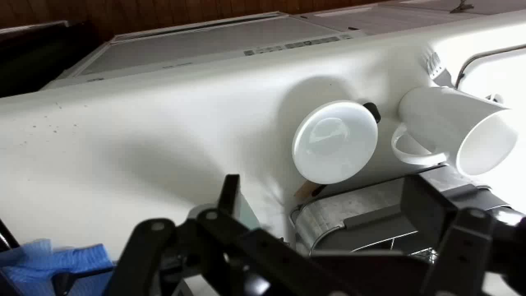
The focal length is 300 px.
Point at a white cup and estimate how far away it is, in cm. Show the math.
Location: (457, 123)
Edge pixels: (449, 164), (464, 92)
Apparent span = √((464 - 449)² + (164 - 92)²) = 74 px
Actual span ≈ 9.9 cm
Depth = focal length · actual span / apparent span = 300 · 9.9 / 74 = 40.1 cm
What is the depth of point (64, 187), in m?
0.414
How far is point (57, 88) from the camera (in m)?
0.390
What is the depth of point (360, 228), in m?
0.407
